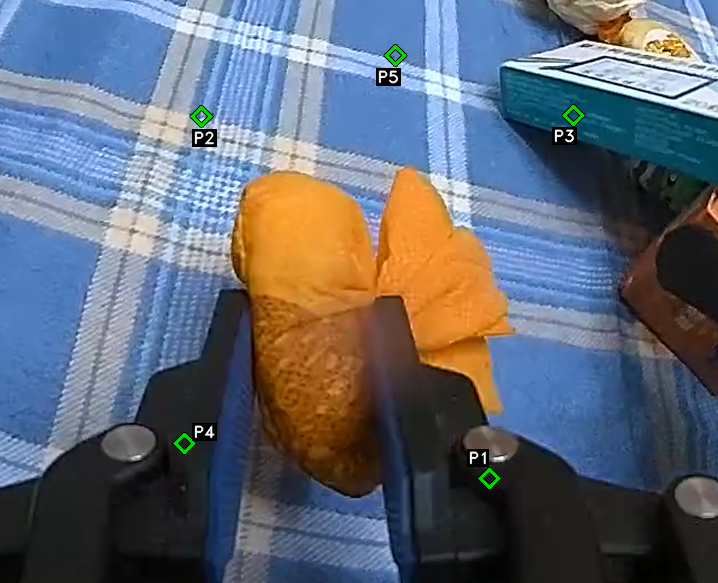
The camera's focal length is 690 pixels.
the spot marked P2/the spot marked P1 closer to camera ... spot marked P1
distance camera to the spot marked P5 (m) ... 0.23
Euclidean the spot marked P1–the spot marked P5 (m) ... 0.18
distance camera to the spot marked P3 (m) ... 0.20
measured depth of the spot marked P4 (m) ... 0.08
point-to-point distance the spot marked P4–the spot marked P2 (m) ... 0.13
